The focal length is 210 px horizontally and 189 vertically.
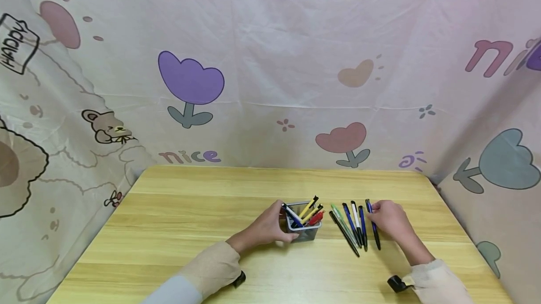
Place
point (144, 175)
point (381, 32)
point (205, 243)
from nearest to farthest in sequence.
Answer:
1. point (381, 32)
2. point (205, 243)
3. point (144, 175)

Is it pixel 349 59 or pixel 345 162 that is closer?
pixel 349 59

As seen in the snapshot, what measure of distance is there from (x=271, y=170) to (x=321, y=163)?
0.593 feet

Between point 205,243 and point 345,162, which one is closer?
point 205,243

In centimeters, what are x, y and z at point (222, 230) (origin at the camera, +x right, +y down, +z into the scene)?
(-12.9, 23.7, 56.2)

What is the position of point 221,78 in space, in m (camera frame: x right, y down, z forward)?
(-0.112, -0.187, 0.473)

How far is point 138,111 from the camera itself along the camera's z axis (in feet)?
1.811

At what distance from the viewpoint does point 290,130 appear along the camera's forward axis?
0.585 meters

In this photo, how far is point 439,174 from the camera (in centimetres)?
67.2

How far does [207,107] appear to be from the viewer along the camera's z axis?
21.19 inches

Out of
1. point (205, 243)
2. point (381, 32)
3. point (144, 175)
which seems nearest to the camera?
point (381, 32)

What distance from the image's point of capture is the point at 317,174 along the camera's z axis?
2.382ft

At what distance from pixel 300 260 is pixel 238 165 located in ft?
1.271

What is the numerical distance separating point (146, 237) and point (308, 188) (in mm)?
481

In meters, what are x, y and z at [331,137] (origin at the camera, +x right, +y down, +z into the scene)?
(0.182, -0.047, 0.606)

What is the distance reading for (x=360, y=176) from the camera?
713 mm

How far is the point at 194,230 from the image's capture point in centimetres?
56.3

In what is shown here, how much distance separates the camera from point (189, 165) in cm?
74.8

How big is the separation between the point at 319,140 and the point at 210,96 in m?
0.335

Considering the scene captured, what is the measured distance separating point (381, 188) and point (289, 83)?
1.615 feet

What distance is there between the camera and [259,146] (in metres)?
0.650

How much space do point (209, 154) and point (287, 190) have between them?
0.291m

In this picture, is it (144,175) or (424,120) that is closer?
(424,120)
